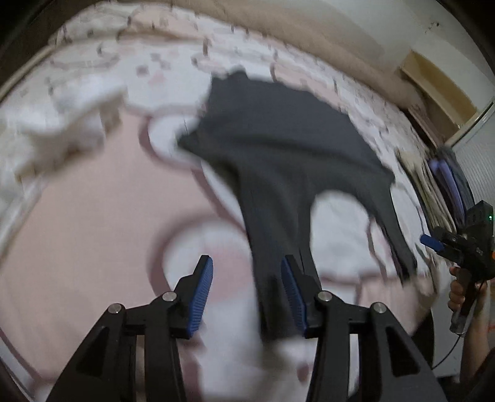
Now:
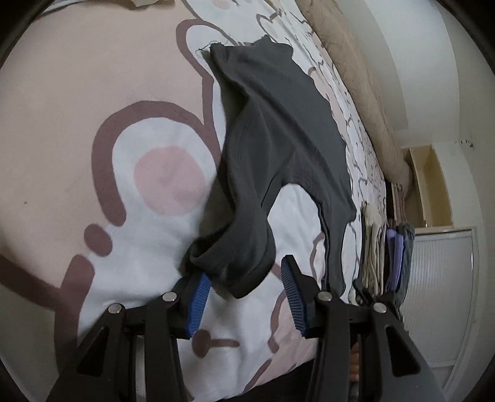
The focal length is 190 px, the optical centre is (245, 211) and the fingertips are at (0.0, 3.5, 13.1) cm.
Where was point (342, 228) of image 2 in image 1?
[387, 196]
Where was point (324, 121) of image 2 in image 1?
[314, 112]
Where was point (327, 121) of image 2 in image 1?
[316, 109]
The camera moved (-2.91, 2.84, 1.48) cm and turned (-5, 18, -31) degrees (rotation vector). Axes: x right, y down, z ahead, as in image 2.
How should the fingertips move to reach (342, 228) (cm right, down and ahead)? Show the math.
In image 1: (387, 196)
Lens distortion: too large to triangulate
Depth: about 28.8 cm
Right of the camera: about 16.2 cm
Down from the camera: about 2.9 cm
Offset = (right, down, depth) - fingertips = (16.2, 2.9, 28.8) - (0.0, 3.5, 13.1) = (16.2, -0.6, 15.7) cm
Between the fingers? no
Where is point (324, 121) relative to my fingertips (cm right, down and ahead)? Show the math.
In image 1: (314, 112)
Lens distortion: too large to triangulate
Depth: about 24.9 cm
Right of the camera: about 12.1 cm
Down from the camera: about -13.8 cm
Offset = (right, down, depth) - fingertips = (12.1, -13.8, 24.9) - (0.0, 3.5, 13.1) = (12.1, -17.3, 11.8) cm
Between the fingers? no
